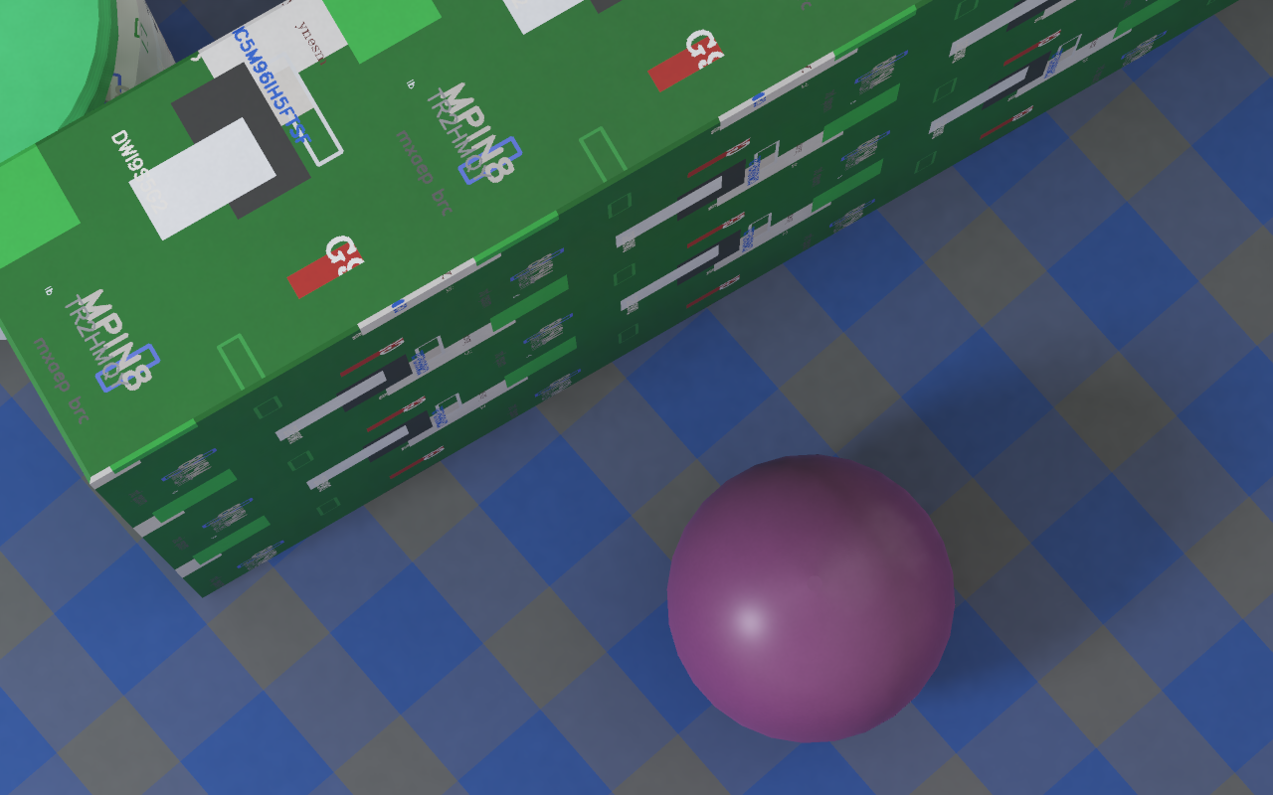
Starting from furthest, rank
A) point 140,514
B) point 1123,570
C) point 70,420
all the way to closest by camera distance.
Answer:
point 1123,570, point 140,514, point 70,420

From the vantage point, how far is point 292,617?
3.108 ft

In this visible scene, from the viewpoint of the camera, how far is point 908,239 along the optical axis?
3.141 feet

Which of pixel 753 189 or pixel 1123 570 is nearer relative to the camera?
pixel 753 189

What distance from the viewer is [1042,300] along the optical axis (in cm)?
95.5

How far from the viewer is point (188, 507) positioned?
2.750 feet

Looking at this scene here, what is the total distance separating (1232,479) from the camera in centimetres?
95.0

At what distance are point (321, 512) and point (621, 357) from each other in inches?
2.84

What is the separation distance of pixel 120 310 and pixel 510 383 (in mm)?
151

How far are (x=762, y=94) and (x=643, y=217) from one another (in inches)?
2.02

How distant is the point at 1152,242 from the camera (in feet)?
3.14

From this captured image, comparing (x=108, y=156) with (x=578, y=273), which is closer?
(x=108, y=156)

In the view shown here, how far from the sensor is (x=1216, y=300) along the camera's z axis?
3.133ft

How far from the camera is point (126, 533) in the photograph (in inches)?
37.40

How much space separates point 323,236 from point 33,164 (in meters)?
0.05

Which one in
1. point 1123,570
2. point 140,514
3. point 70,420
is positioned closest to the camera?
point 70,420

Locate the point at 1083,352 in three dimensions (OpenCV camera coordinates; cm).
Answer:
(9.1, -0.9, 95.4)

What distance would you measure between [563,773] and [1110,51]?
0.598 feet

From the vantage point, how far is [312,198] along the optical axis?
771 mm

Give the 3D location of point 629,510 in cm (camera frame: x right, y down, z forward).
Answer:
(-0.2, 2.3, 95.0)

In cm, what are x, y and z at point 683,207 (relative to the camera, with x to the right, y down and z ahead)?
(0.8, -3.4, 83.0)

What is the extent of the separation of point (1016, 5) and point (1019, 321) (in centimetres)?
14.1
